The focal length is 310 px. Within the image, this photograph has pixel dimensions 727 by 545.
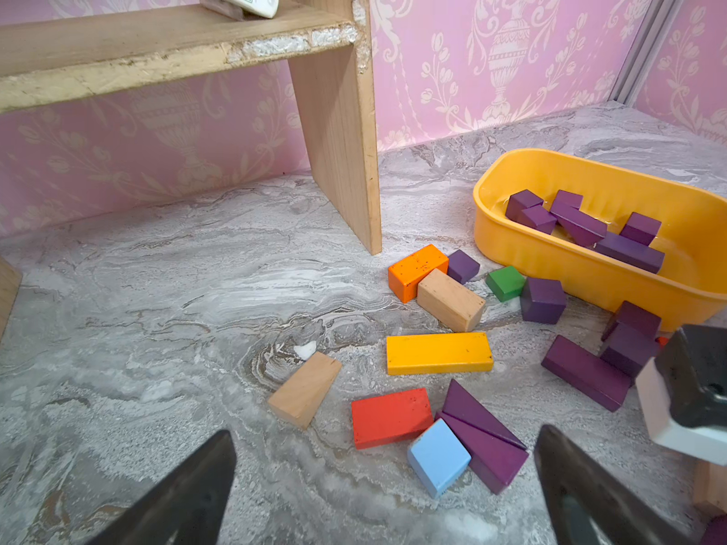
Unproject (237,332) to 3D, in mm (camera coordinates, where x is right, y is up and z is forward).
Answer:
(-124, -56, 316)

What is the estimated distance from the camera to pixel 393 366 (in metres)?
0.259

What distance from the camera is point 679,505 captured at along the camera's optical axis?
18.9 centimetres

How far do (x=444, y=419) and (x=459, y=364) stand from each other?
54mm

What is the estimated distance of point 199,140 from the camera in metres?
0.480

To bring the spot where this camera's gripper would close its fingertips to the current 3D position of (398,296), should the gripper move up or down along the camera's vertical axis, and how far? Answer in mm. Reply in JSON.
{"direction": "up", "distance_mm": 25}

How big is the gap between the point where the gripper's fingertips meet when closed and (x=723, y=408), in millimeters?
125

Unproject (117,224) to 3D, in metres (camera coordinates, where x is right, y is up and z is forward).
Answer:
(-0.343, 0.063, 0.456)

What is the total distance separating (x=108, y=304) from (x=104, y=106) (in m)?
0.254

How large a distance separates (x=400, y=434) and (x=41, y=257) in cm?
49.8

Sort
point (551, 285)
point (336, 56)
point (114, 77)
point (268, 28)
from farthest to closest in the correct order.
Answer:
point (551, 285), point (336, 56), point (268, 28), point (114, 77)

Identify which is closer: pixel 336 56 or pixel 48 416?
pixel 336 56

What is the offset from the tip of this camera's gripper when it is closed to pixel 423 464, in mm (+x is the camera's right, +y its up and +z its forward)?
(32, -68, 102)

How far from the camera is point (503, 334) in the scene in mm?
283

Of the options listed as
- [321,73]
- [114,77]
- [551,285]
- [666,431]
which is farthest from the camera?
[321,73]

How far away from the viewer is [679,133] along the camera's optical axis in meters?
0.501

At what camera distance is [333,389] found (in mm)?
268

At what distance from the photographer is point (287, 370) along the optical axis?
28.4 centimetres

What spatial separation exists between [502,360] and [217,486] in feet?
0.799

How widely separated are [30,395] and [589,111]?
2.976 ft

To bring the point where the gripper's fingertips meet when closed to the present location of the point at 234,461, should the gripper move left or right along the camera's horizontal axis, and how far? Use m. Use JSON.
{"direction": "left", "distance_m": 0.048}

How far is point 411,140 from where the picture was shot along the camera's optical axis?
575 millimetres

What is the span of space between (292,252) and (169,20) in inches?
8.76

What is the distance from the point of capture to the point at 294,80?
0.392 m

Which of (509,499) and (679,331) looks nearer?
(679,331)

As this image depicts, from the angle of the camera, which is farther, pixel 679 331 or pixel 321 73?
pixel 321 73

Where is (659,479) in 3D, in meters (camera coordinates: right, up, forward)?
(0.206, -0.135, 0.198)
